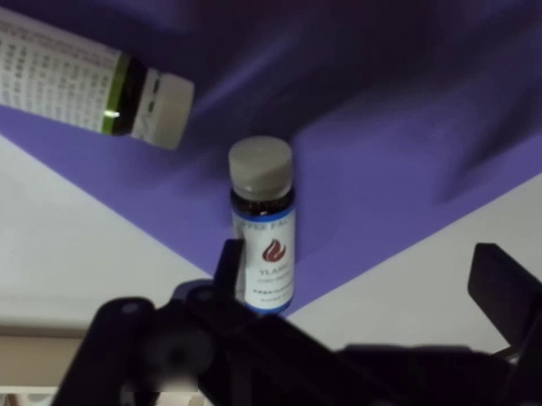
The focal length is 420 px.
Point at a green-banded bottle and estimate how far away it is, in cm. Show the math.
Pixel: (28, 68)
Endpoints: (35, 114), (59, 29)
Apparent size = √((59 − 35)² + (114 − 29)²) = 88 px
Physical size ≈ 2.5 cm
Distance = focal length × physical size / apparent size = 420 × 2.5 / 88 = 11.9 cm
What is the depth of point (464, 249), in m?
0.220
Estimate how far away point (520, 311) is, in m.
0.129
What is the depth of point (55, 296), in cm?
19.7
